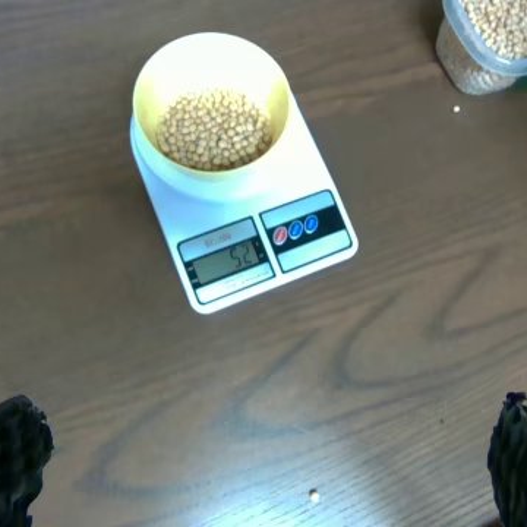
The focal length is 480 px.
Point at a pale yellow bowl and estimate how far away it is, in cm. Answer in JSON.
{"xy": [210, 60], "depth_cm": 38.0}
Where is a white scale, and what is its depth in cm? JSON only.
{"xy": [249, 242], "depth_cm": 39.8}
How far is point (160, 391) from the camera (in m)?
0.377
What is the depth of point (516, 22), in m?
0.440
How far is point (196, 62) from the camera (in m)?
0.379
